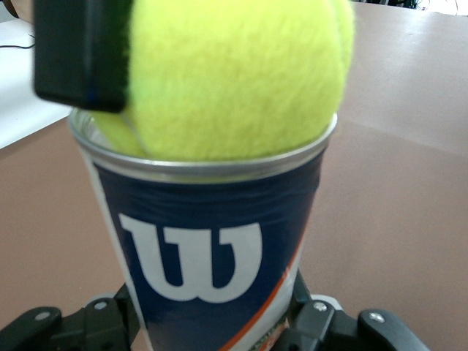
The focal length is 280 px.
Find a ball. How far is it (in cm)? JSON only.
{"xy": [234, 72], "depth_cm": 5.7}
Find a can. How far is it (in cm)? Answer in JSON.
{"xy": [212, 248], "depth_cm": 7.5}
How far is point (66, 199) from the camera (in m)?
0.332
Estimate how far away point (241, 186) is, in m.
0.067
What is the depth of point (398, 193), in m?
0.334
